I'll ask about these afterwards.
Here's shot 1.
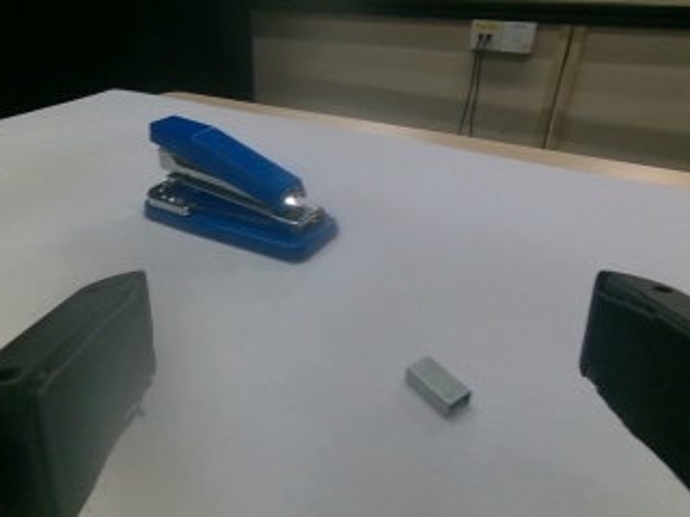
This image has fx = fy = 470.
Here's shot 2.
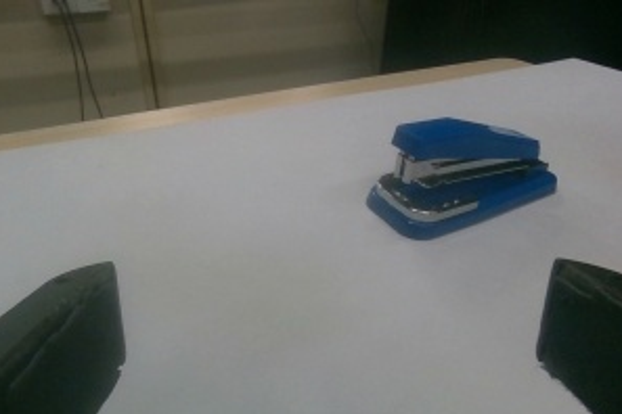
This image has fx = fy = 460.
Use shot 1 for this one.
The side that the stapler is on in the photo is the left.
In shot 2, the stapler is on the right.
